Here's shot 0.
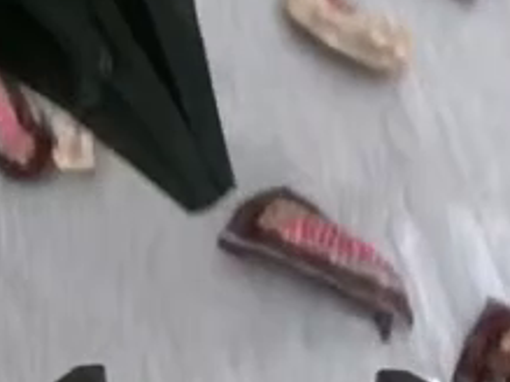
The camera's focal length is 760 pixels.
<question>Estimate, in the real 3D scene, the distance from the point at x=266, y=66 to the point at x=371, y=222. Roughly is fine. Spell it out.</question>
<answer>Ten centimetres</answer>
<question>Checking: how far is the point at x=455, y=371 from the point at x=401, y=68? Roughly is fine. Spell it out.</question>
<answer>Fifteen centimetres</answer>
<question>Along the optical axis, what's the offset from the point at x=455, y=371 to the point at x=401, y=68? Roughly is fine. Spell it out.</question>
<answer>Six centimetres</answer>
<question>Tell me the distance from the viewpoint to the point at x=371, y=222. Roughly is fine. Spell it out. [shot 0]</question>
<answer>Thirty-eight centimetres</answer>
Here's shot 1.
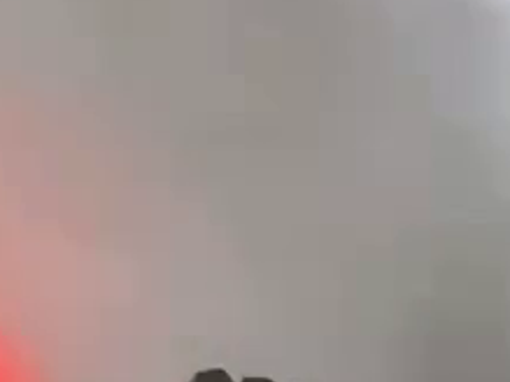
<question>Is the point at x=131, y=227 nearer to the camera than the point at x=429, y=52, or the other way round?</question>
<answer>The point at x=429, y=52</answer>
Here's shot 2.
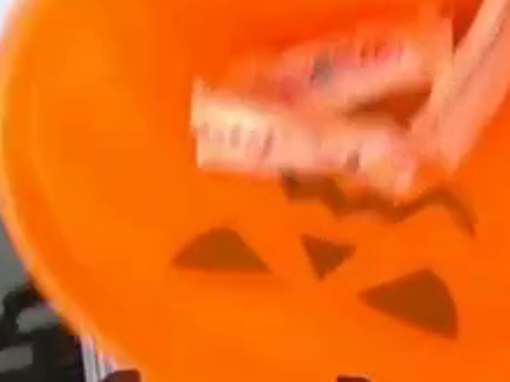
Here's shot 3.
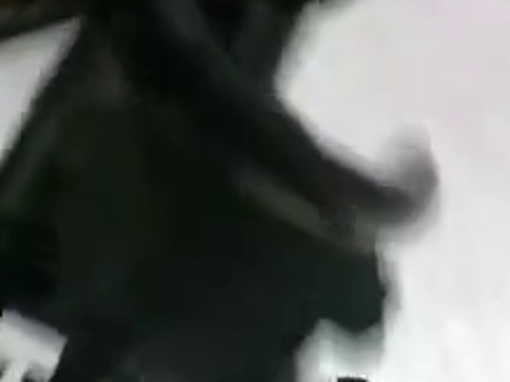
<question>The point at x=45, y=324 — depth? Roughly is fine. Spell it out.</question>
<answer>Seventeen centimetres</answer>
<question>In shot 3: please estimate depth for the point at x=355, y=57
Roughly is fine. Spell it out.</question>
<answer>Sixty-seven centimetres</answer>
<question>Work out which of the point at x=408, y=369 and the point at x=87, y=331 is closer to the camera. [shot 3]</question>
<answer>The point at x=87, y=331</answer>
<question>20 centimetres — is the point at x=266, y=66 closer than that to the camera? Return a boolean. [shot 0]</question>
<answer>False</answer>
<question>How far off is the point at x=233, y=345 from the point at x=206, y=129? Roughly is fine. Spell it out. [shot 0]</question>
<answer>Twenty-one centimetres</answer>
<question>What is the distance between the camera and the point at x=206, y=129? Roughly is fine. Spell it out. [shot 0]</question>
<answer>Seventeen centimetres</answer>
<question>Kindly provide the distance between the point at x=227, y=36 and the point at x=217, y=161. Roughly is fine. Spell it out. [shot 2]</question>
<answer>Four centimetres</answer>
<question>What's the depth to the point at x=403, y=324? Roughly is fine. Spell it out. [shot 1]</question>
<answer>Twenty-four centimetres</answer>
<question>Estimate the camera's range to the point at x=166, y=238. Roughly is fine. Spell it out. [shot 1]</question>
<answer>Twenty-two centimetres</answer>
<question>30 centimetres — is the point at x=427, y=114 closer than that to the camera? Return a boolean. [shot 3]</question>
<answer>False</answer>
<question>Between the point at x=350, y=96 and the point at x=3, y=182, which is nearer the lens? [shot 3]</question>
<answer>The point at x=3, y=182</answer>
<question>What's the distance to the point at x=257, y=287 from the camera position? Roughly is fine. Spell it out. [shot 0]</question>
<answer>Thirty-eight centimetres</answer>
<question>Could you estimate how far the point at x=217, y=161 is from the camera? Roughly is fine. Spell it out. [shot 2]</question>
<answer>Twenty-four centimetres</answer>
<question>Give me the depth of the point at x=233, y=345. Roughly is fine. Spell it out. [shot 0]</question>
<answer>Thirty-seven centimetres</answer>
